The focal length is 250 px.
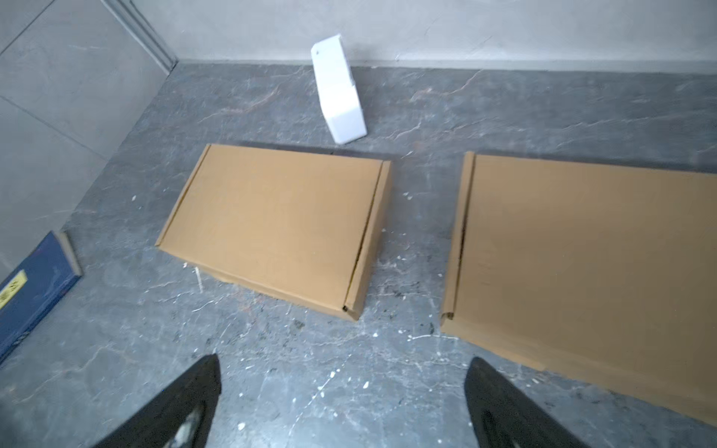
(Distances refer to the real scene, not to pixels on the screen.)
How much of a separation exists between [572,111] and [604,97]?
0.04 m

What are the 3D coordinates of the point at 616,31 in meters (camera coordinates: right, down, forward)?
(0.334, -0.220, 0.307)

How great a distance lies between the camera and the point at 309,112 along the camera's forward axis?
16.76 inches

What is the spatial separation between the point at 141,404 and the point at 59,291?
10.51 inches

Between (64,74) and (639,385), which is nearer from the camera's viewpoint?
(639,385)

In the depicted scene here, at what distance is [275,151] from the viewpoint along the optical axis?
341 millimetres

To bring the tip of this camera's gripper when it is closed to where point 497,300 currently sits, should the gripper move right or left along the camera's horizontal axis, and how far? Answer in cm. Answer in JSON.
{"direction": "right", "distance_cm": 12.8}

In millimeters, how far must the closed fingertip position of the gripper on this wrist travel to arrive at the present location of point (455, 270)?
163

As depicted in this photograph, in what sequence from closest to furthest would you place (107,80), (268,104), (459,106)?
(459,106) < (268,104) < (107,80)

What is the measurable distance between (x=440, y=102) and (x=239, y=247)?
0.33m

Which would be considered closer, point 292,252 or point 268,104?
point 292,252

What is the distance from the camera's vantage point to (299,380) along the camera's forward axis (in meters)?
0.27

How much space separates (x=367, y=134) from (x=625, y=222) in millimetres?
285

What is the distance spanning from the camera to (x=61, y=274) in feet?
1.42

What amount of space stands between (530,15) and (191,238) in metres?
0.51

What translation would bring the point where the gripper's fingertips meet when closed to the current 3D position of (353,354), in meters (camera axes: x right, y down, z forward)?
(0.013, 0.080, 0.175)

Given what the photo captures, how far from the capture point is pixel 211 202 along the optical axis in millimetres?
339

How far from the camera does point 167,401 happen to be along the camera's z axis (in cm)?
7.1

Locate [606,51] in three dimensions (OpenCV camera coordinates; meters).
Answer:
(0.340, -0.208, 0.324)

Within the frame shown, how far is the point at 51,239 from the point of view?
46.8 centimetres

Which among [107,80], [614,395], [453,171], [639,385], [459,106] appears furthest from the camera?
[107,80]

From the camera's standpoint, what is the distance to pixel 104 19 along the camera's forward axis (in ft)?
1.80

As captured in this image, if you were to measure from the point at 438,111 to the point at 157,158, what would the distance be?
520 millimetres

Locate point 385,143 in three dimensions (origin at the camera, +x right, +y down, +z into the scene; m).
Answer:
(0.062, -0.108, 0.359)

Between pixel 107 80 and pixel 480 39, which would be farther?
pixel 107 80

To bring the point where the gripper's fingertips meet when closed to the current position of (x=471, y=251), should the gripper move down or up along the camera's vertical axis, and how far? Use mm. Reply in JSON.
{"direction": "up", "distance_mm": 28}

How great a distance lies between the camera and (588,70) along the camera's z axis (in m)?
0.32
